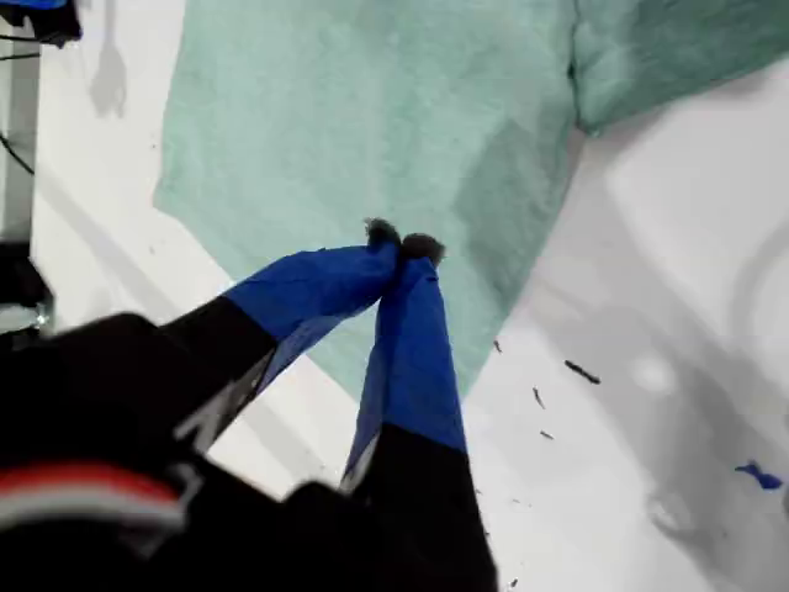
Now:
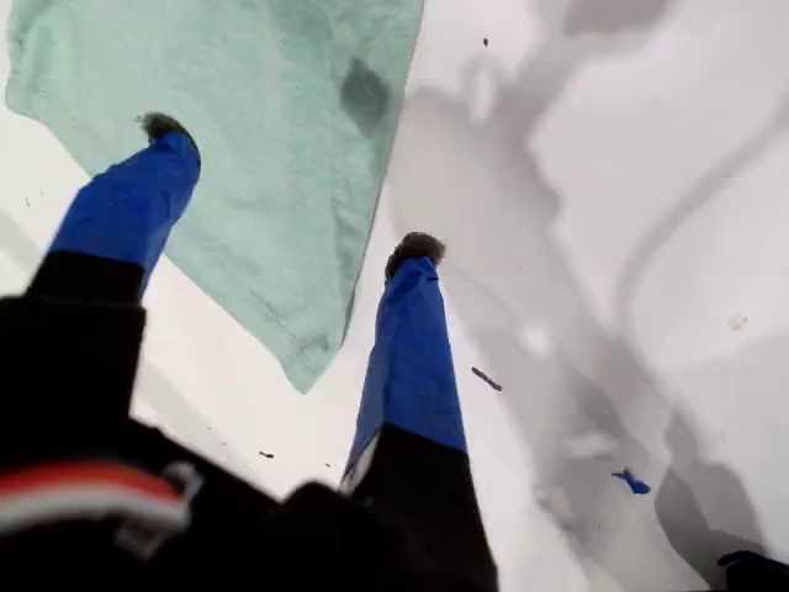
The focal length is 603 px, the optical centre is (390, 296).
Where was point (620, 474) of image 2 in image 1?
[745, 467]
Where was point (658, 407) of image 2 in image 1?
[778, 388]
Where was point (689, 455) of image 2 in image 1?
out of view
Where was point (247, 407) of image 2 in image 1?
[342, 435]
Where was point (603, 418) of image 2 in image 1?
[716, 408]
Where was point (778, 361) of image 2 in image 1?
out of view
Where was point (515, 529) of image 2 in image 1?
[632, 548]
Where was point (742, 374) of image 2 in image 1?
out of view
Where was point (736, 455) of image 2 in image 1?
out of view
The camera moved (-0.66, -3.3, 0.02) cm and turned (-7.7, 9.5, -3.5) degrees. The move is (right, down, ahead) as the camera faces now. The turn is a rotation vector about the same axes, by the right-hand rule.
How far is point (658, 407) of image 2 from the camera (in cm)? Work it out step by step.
Match in image 1: (778, 388)
Lens distortion: small
With the camera's turn undone = (778, 388) rotated by (7.7, -9.5, 3.5) degrees = (642, 320)
Parallax in y = 320 - 407 = -87 px
Pixels from centre = 320 - 296 = 24 px
Depth = (focal length · move down - pixels from centre · move ahead) / parallax = (603 · (-3.3) - 24 · 0.02) / (-87) = (-1989.9 - 0.48) / (-87) = -1990.38 / (-87) = 22.9 cm
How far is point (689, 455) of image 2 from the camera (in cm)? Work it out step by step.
Match in image 1: out of view, so can't triangulate
Depth ≈ 23.1 cm
